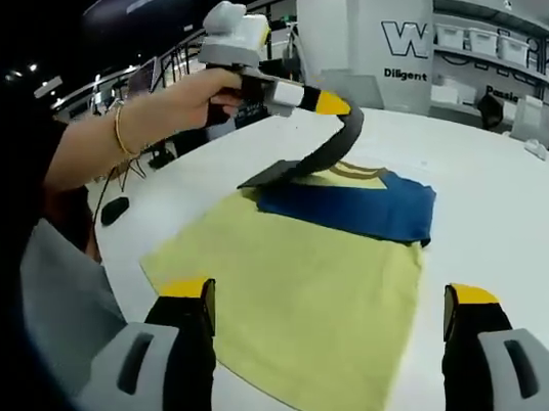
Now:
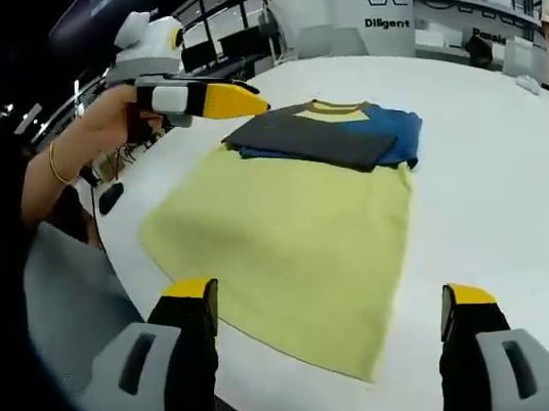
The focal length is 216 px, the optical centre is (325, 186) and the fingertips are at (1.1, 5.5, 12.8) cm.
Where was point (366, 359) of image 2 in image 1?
out of view
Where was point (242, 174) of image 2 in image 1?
[256, 226]
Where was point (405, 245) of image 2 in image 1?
[411, 321]
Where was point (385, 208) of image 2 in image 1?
[395, 283]
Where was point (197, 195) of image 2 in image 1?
[209, 239]
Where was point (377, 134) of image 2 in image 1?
[393, 206]
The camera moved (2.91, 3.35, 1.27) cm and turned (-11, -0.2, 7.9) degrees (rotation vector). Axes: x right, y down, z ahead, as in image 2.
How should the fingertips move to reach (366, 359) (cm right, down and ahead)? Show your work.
In image 1: out of view, so can't triangulate
Depth by eye ≈ 11.8 cm
Right of the camera ≈ 3.0 cm
Down from the camera ≈ 12.6 cm
From the fingertips = (right, down, depth) − fingertips = (3.0, 12.6, 11.8) − (1.1, 5.5, 12.8) = (1.9, 7.1, -1.0) cm
Between the fingers? no
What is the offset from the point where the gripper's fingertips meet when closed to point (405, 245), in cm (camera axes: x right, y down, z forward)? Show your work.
In image 1: (411, 321)
Lens distortion: too large to triangulate
Depth by eye ≈ 18.6 cm
Right of the camera ≈ 7.4 cm
Down from the camera ≈ 5.5 cm
From the fingertips = (right, down, depth) − fingertips = (7.4, 5.5, 18.6) − (1.1, 5.5, 12.8) = (6.3, 0.0, 5.8) cm
Between the fingers? no
